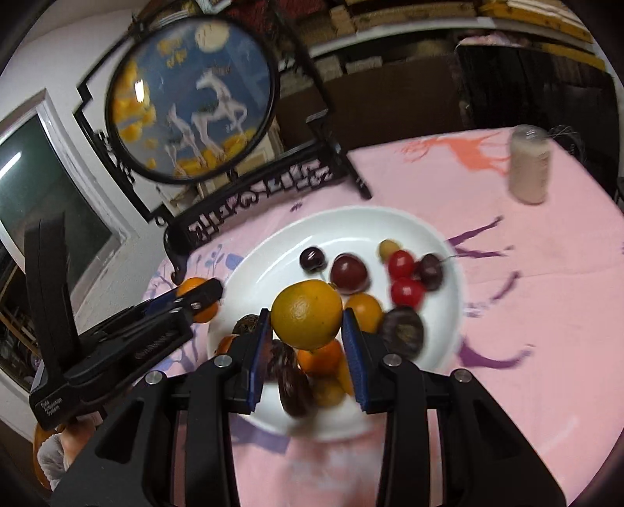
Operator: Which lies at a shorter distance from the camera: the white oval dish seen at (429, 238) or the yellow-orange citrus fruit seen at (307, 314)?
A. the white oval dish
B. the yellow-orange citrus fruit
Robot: B
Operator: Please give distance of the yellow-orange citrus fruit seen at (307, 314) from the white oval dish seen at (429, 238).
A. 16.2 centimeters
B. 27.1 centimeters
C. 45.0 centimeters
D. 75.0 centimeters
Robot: A
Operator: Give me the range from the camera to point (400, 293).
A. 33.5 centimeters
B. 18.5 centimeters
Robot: B
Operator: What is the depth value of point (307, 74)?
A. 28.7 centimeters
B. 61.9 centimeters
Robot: A
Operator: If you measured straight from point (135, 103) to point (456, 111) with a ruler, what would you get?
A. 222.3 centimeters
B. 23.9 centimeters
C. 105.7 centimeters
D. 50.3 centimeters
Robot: C
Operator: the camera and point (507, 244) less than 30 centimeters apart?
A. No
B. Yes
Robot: B
